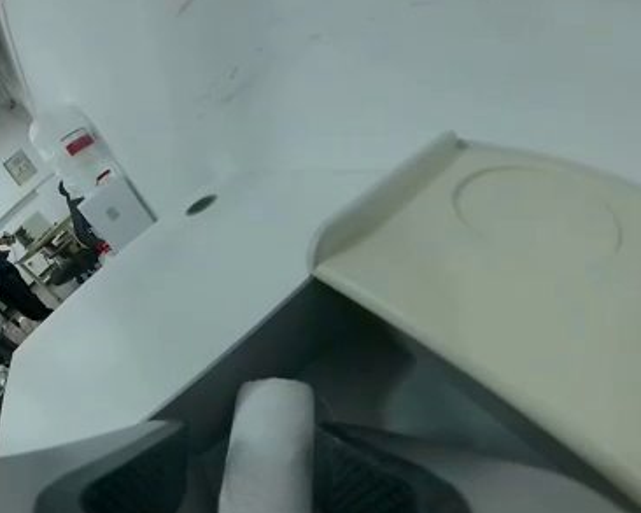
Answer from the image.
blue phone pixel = Not in the image.
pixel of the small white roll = column 268, row 452
